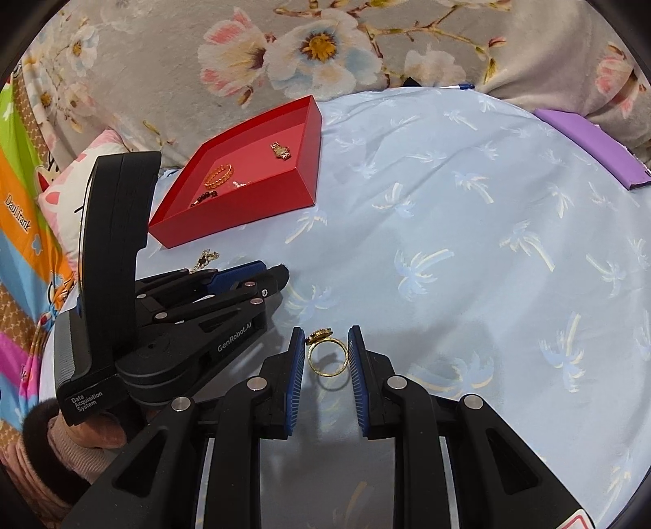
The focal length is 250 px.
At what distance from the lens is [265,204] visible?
10.11 inches

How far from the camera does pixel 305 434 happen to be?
0.407 feet

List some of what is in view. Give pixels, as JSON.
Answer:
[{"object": "gold ring", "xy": [328, 353]}]

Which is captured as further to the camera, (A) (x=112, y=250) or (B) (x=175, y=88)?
(B) (x=175, y=88)

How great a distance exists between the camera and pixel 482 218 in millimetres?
183

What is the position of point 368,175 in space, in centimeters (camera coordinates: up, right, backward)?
(11.0, 4.7, -26.7)

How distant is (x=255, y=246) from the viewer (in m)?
0.25

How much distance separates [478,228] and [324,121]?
0.32 m

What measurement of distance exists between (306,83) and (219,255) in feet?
1.35

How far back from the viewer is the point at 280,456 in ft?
0.39

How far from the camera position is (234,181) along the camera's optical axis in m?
0.36

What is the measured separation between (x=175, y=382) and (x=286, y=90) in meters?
0.56

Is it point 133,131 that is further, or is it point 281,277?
point 133,131

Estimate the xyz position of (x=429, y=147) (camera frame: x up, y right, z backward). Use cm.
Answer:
(16.1, 13.0, -27.3)

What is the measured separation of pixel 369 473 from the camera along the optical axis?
100 mm

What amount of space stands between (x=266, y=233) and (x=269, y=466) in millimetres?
214

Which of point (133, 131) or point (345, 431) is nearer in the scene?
point (345, 431)

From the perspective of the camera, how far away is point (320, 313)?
176mm
